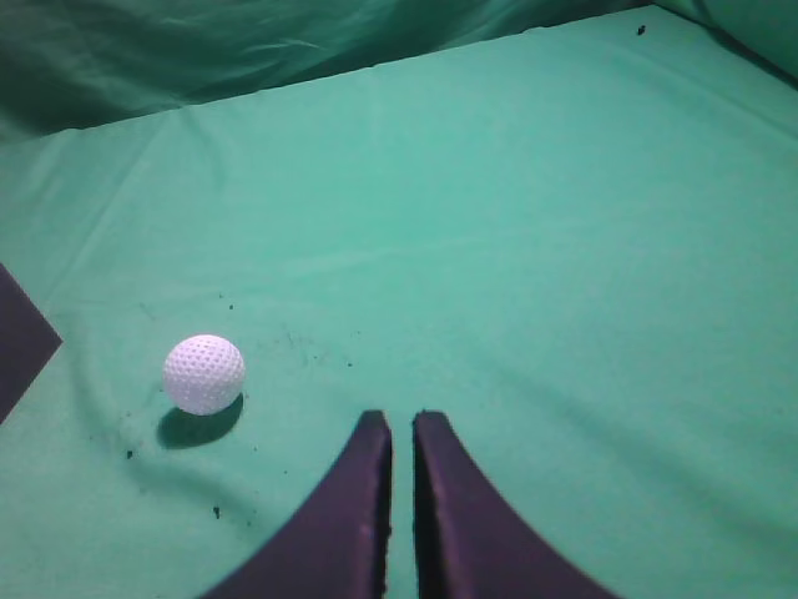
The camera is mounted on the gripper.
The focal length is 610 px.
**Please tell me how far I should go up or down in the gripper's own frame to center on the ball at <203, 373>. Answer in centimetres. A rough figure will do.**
9 centimetres down

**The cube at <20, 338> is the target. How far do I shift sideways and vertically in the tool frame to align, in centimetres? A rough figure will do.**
21 centimetres left and 11 centimetres down

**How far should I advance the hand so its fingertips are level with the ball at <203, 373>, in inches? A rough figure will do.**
6 inches

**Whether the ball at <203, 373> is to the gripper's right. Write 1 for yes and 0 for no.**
0

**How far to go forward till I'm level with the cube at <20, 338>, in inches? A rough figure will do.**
9 inches

